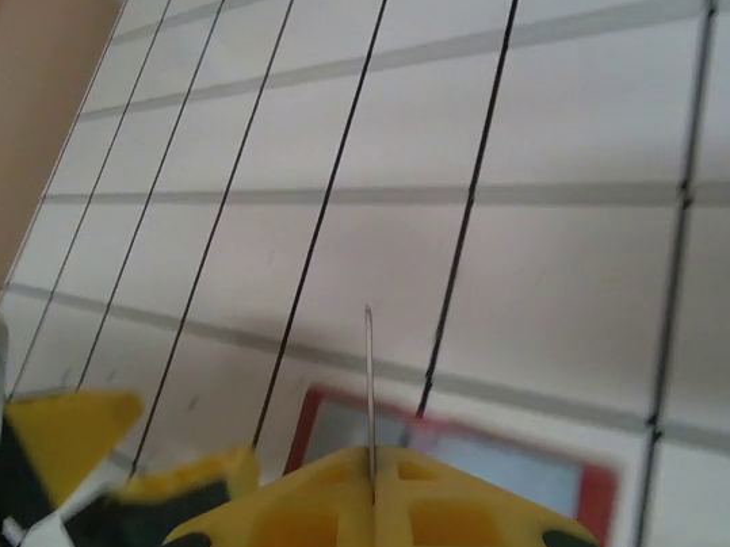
[request] Which lies at the greater depth: point <25, 232> or point <466, 157>? Return JSON.
[reply] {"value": "point <25, 232>"}
[request] Check which of point <18, 69> and point <62, 470> is farther from the camera. Return JSON.
[reply] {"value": "point <18, 69>"}
[request] Work out how far point <301, 301> is from the camera's viewpoint. Use cm. Return JSON.
[reply] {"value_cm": 32.6}
